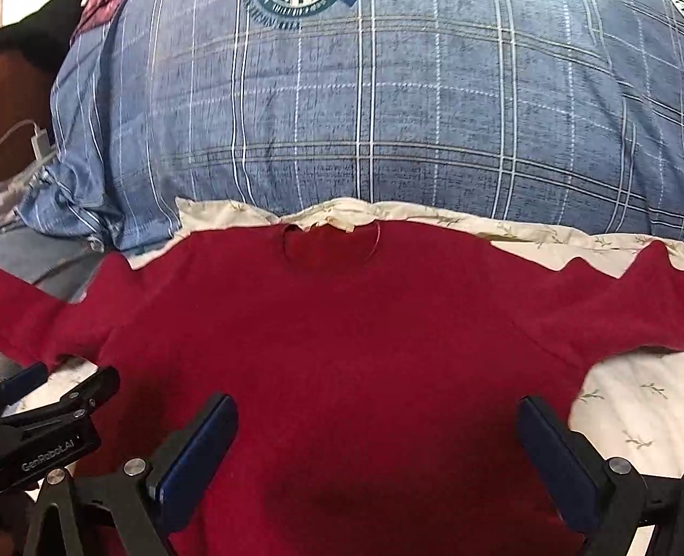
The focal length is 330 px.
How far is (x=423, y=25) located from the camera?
0.926ft

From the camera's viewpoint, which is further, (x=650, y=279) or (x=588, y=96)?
(x=588, y=96)

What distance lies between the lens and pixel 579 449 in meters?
0.063

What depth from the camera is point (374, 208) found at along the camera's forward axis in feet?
1.197

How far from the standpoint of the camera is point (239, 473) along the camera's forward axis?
16.2cm

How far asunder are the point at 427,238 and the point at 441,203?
76 millimetres

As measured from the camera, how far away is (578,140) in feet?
0.914

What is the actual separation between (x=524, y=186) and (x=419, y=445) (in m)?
0.301

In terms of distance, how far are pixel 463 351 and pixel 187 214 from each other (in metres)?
0.391

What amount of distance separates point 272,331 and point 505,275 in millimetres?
197

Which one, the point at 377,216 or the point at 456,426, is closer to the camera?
the point at 456,426

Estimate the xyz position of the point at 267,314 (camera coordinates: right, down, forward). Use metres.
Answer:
(-0.059, 0.029, 0.257)

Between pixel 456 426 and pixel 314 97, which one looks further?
pixel 314 97

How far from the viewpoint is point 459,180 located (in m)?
0.340

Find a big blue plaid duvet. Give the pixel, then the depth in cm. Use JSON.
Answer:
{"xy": [395, 118], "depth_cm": 33.0}

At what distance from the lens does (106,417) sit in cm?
18.8

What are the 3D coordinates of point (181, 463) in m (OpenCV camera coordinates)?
(-0.045, 0.049, 0.072)

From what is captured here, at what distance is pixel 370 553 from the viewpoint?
4.63 inches
